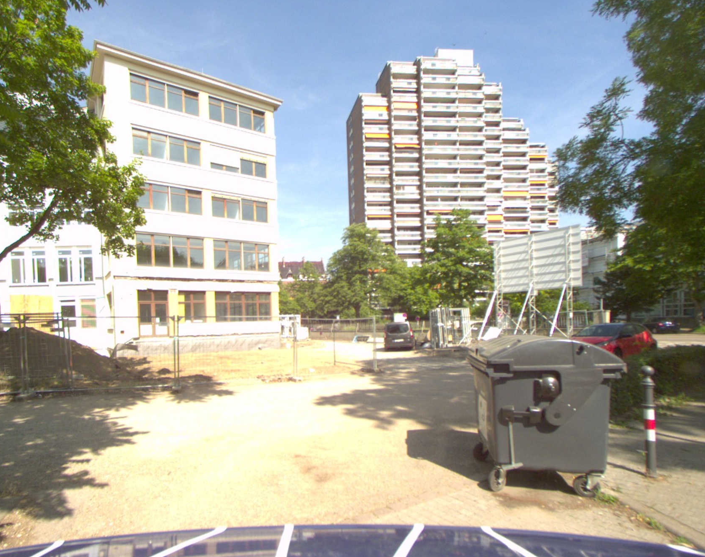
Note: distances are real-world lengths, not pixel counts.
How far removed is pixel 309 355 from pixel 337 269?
859 inches

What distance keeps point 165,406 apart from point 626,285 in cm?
4423

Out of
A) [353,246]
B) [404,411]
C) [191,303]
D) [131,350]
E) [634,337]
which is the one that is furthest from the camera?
[353,246]

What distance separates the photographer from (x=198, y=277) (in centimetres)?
2840

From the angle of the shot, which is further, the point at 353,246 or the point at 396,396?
the point at 353,246

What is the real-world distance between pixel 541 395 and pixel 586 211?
5.50 m

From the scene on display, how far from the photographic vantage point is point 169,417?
7009 mm

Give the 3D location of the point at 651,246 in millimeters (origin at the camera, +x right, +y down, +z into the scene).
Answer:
(7441, -694, 11421)

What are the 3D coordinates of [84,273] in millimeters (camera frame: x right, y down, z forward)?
(-22260, -577, 28957)

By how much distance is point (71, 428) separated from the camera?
19.7 feet

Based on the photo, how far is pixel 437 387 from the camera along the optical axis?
10617mm

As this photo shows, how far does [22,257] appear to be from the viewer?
91.8 feet

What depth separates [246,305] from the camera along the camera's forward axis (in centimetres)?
3708

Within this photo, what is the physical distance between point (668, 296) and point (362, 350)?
4250 centimetres

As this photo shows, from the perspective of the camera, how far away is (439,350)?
69.3ft

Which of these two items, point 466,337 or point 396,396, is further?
point 466,337

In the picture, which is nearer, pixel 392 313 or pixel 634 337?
pixel 634 337

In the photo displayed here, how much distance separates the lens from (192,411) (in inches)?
296

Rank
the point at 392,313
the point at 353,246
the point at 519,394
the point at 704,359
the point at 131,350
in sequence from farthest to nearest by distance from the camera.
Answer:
the point at 392,313, the point at 353,246, the point at 131,350, the point at 704,359, the point at 519,394

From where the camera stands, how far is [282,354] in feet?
75.4

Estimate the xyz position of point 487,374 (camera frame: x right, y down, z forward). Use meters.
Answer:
(1.17, 0.87, 3.55)

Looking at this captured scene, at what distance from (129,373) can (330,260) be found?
106ft

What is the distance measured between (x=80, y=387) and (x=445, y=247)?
32.3 meters
